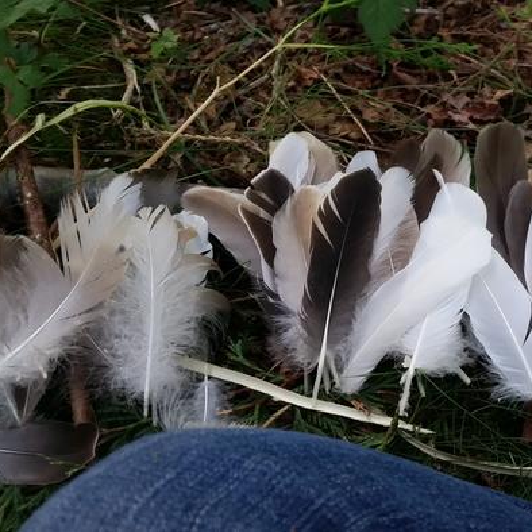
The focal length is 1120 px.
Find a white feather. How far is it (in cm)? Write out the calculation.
Pixel: (155, 312)
Endpoints: (145, 409), (166, 209)
Apparent span = √((166 - 145)² + (409 - 209)²) = 201 px
Real span ≈ 10.2 cm
Distance from the camera = focal length × real span / apparent span = 1120 × 10.2 / 201 = 56.8 cm
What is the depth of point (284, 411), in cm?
57.9
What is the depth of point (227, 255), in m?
0.62
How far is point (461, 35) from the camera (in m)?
0.75
